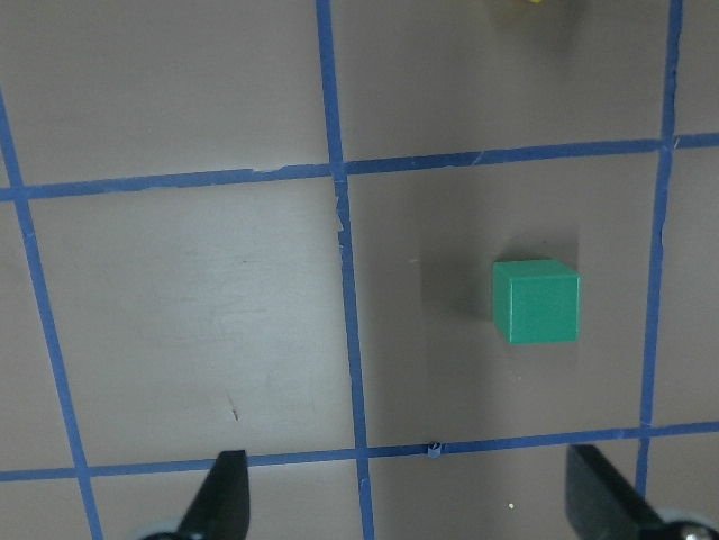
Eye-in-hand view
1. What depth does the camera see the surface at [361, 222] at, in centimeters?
roughly 39.6 cm
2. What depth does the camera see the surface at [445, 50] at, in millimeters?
roughly 366 mm
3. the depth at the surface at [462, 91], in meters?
roughly 0.373 m
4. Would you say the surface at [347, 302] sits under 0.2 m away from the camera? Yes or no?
no
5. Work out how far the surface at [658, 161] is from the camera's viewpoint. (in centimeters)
roughly 38.6 cm
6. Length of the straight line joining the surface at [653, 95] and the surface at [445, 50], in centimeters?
roughly 15.4 cm
